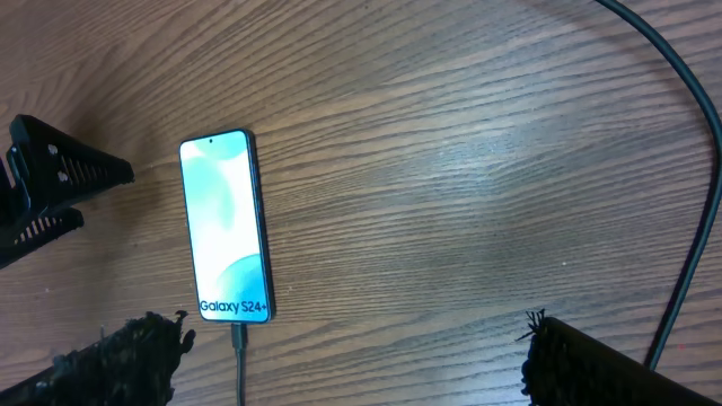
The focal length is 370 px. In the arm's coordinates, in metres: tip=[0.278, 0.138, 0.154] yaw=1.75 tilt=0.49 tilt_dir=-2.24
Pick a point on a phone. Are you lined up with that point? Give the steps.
Phone: at (219, 162)
Going straight down, the gripper lands at: (438, 237)
Error right in the image ≈ -0.176 m
Error up in the image ≈ 0.052 m
Image right, in the arm's axes = (cos(yaw), sin(yaw)) = (cos(1.75), sin(1.75)) = (-0.178, 0.984)
Image up, in the arm's axes = (-sin(yaw), cos(yaw)) = (-0.984, -0.178)
Move = error right * image right + error up * image up = -0.176 * (-0.178, 0.984) + 0.052 * (-0.984, -0.178) = (-0.020, -0.182) m
Target = tip + move = (0.278, 0.138) + (-0.020, -0.182) = (0.258, -0.044) m
Length of the move = sqrt((-0.020)^2 + (-0.182)^2) = 0.183 m
Lined up (within 0.02 m)? 0.183 >= 0.02, so no
